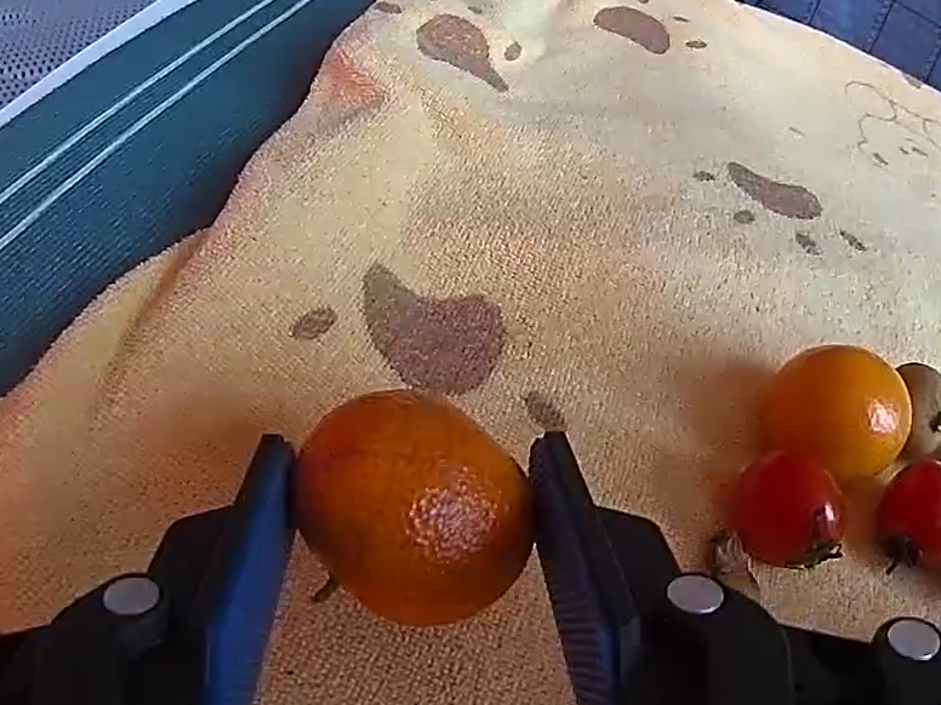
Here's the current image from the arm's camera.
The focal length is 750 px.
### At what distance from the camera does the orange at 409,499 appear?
0.102 meters

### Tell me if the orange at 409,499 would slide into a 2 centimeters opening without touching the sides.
no

